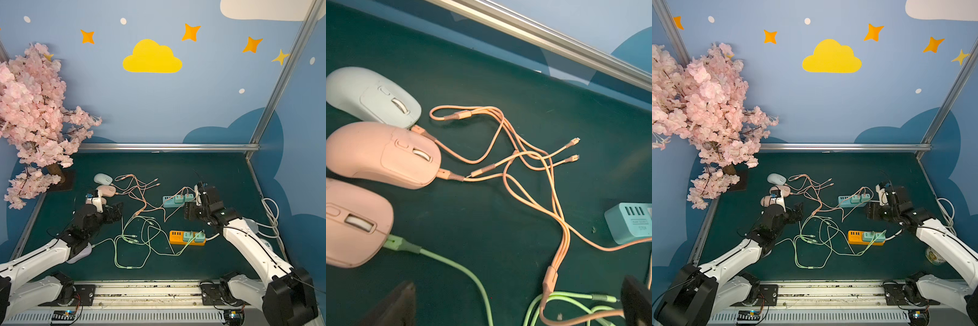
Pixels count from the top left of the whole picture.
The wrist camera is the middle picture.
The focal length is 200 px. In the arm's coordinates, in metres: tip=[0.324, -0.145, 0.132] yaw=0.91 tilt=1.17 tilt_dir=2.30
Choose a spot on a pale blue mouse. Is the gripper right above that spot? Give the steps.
Pale blue mouse: pixel (368, 94)
Where the gripper would land: (464, 308)
Error right in the picture ~ -0.141 m
Error up in the picture ~ 0.179 m
Picture right, in the arm's axes = (cos(yaw), sin(yaw)) = (cos(0.91), sin(0.91)) = (0.614, 0.790)
Picture up, in the arm's axes = (-sin(yaw), cos(yaw)) = (-0.790, 0.614)
Move = error right * picture right + error up * picture up = -0.141 * (0.614, 0.790) + 0.179 * (-0.790, 0.614) = (-0.228, -0.001) m
New position = tip + move = (0.324, -0.145) + (-0.228, -0.001) = (0.096, -0.146) m
Length of the move = sqrt((-0.228)**2 + (-0.001)**2) = 0.228 m
Lined up (within 0.02 m)? 0.228 >= 0.02, so no
